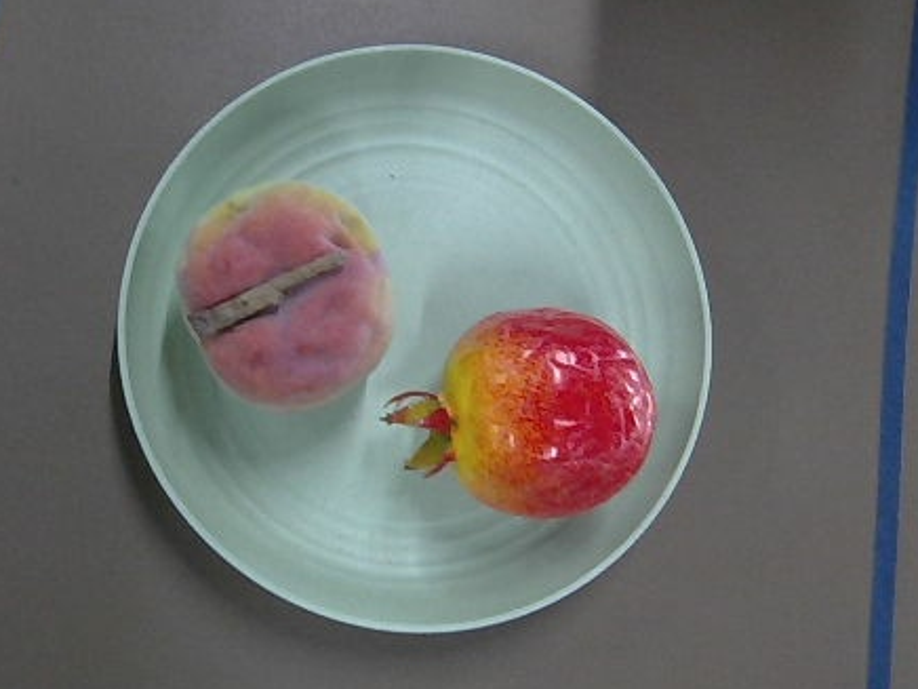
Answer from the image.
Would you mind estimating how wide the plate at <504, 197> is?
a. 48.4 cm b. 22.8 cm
b
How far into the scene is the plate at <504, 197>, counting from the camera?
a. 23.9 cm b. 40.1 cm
b
